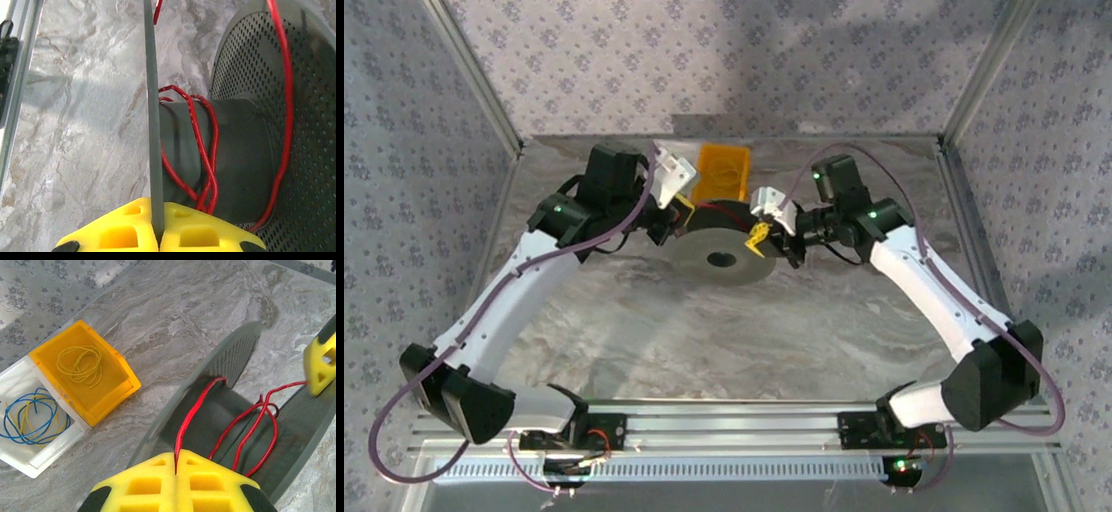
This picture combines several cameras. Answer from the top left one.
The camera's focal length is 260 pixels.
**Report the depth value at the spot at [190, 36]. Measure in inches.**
20.4 in

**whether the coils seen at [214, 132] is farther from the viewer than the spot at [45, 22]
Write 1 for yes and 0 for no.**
0

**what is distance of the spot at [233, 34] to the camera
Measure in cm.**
17.4 cm

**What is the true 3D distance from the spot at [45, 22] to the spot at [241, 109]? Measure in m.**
0.534 m

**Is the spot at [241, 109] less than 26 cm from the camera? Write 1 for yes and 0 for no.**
1

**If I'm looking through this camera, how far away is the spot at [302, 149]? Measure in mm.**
117 mm

